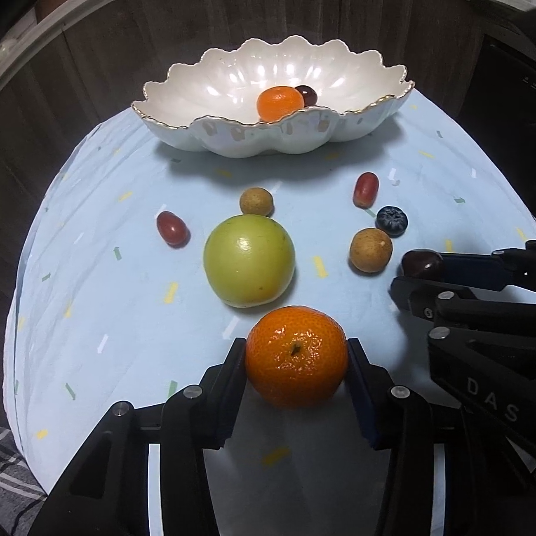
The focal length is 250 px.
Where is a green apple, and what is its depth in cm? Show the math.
Pixel: (249, 252)
Endpoints: (204, 269), (294, 250)
Apparent span = sqrt((294 - 204)^2 + (269 - 250)^2) = 92 px
Actual span ≈ 4.5 cm
Depth = focal length * actual span / apparent span = 250 * 4.5 / 92 = 12.2 cm
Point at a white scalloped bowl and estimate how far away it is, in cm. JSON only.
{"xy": [203, 106], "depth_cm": 24.7}
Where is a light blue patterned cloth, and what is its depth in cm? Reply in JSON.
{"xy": [114, 315], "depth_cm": 14.2}
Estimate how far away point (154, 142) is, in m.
0.231
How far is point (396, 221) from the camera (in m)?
0.157
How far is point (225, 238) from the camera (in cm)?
11.6
